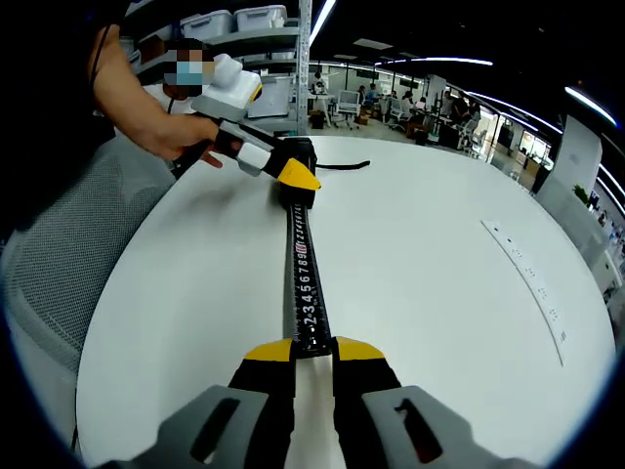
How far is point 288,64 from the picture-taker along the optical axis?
1.60 m

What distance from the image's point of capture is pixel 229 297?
0.561ft

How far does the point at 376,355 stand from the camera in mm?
81

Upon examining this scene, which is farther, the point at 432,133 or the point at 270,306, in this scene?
the point at 432,133

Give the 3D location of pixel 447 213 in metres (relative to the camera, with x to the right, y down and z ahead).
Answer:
(0.219, -0.046, 0.290)

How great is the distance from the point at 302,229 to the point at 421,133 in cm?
444.7

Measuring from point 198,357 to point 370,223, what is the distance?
9.44 inches

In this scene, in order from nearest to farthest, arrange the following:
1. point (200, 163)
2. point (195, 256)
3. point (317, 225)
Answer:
point (195, 256)
point (317, 225)
point (200, 163)

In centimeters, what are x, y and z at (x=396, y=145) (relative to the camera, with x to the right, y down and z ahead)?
(26.0, -30.8, 57.5)

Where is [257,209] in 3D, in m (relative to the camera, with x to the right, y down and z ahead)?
(-0.080, -0.043, 0.274)

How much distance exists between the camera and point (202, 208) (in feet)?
0.90

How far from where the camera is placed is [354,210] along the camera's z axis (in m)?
0.28

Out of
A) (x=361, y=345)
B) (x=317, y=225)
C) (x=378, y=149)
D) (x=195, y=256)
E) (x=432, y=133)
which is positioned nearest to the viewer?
(x=361, y=345)

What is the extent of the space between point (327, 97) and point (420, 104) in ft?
7.86

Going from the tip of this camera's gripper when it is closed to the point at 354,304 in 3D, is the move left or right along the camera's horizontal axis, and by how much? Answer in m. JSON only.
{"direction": "right", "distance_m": 0.030}

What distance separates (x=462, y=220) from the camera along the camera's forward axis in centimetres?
27.9

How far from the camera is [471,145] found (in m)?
3.66

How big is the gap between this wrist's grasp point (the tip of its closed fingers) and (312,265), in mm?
65

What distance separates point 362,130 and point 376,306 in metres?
4.37

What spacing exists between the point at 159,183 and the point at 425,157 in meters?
0.68

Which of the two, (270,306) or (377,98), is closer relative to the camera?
(270,306)

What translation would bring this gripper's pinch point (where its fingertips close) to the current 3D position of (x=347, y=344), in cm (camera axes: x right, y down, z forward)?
(1.1, -1.1, -3.4)

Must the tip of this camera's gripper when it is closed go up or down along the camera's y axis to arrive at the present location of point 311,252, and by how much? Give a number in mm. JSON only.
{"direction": "up", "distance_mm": 51}

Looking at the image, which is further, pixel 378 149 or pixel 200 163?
pixel 378 149

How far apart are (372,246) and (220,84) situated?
254 millimetres

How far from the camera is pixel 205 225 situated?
246mm

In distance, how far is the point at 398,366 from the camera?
128mm
